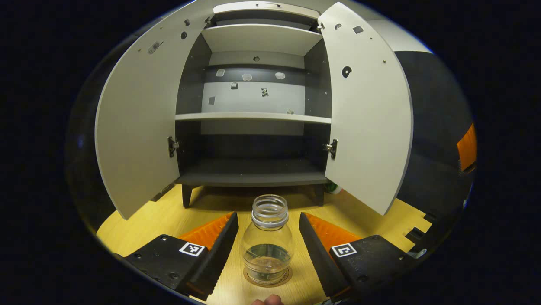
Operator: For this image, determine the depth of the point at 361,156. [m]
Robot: 0.260m
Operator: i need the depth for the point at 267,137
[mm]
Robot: 608mm
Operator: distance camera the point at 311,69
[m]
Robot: 0.506m
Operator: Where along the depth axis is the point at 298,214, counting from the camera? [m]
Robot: 0.385m
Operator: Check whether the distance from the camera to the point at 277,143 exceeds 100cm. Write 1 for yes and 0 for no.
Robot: 0
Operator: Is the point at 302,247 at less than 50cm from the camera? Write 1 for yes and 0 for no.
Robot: 1
